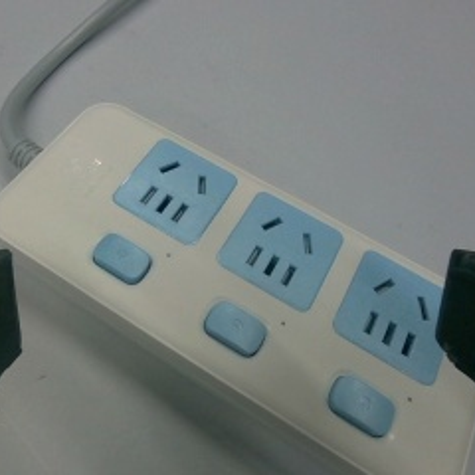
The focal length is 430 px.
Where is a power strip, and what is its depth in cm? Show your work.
Location: (244, 287)
Endpoints: (40, 154), (474, 426)
Span in pixels = √((474 - 40)² + (426 - 154)²) = 512 px
True span ≈ 16.4 cm
Depth = focal length × true span / span in pixels = 430 × 16.4 / 512 = 13.8 cm
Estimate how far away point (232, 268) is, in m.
0.14
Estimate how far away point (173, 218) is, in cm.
14.8
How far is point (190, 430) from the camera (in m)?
0.14
